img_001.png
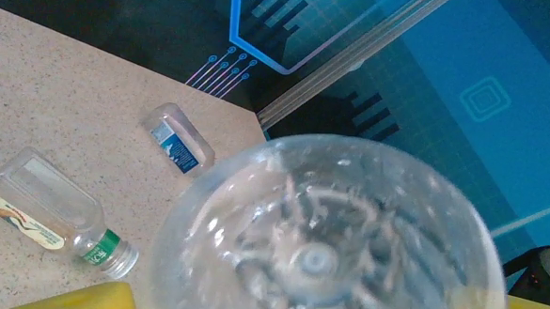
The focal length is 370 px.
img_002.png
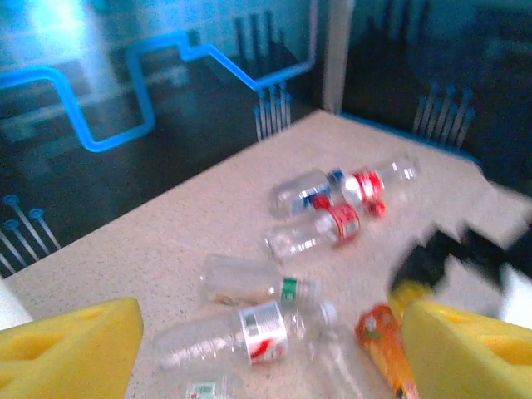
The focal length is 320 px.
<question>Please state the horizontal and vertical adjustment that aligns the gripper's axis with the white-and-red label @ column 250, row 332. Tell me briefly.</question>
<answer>2.3 centimeters left and 23.6 centimeters down, then it's aligned.</answer>
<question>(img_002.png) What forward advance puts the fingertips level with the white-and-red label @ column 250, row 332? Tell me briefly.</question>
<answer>Estimated 19.6 centimeters.</answer>
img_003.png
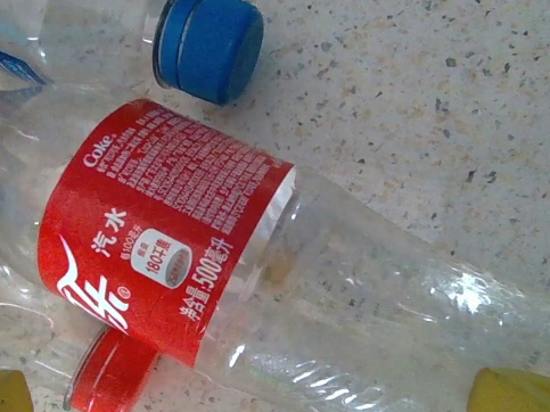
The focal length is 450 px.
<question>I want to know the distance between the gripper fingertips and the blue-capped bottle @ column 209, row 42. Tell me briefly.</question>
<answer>It's 8.9 centimeters.</answer>
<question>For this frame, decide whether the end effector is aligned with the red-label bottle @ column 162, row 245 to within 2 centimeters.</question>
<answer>Nope</answer>
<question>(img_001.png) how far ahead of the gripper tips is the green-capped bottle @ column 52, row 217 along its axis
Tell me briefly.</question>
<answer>About 22.0 centimeters.</answer>
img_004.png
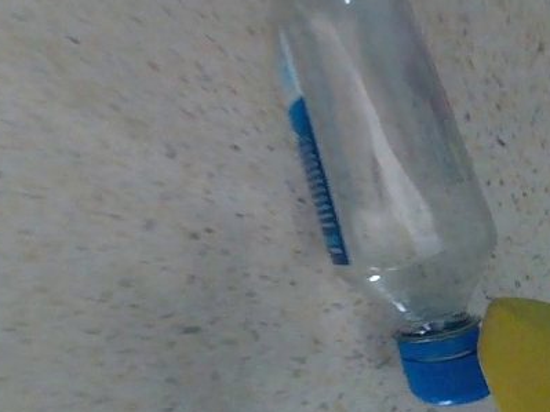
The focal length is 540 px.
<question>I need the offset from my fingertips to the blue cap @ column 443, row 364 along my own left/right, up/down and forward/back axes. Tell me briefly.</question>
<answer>Move the gripper 8.0 centimeters right, 8.1 centimeters down and 6.0 centimeters forward.</answer>
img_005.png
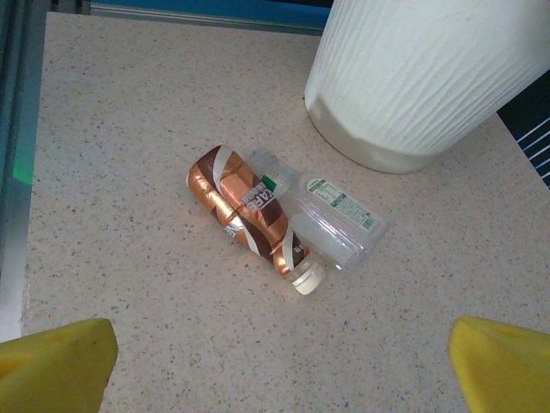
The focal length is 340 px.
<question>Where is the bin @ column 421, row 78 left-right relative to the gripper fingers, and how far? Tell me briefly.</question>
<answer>Roughly 13.5 centimeters right for the bin @ column 421, row 78.</answer>
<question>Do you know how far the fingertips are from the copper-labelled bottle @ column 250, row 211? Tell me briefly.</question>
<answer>21.9 centimeters in a straight line.</answer>
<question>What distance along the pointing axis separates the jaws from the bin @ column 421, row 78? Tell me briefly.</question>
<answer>Something like 27.2 centimeters.</answer>
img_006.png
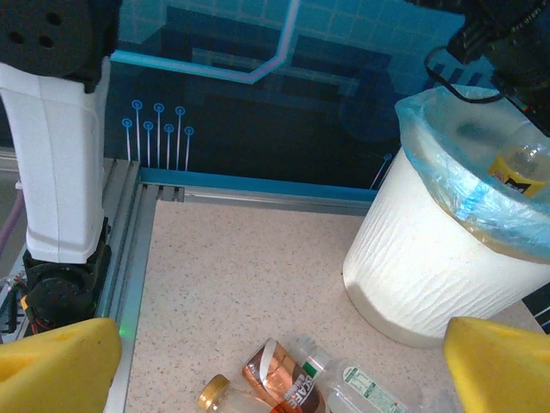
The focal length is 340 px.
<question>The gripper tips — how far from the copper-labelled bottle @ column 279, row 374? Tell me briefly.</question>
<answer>Around 33.0 centimeters to the copper-labelled bottle @ column 279, row 374.</answer>
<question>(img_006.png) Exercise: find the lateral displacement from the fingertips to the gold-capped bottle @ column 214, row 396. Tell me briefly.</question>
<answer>6.9 centimeters left.</answer>
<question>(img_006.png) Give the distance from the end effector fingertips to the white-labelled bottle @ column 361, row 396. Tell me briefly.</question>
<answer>About 35.9 centimeters from the white-labelled bottle @ column 361, row 396.</answer>
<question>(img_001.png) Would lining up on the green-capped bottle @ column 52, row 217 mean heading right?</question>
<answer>Nope</answer>
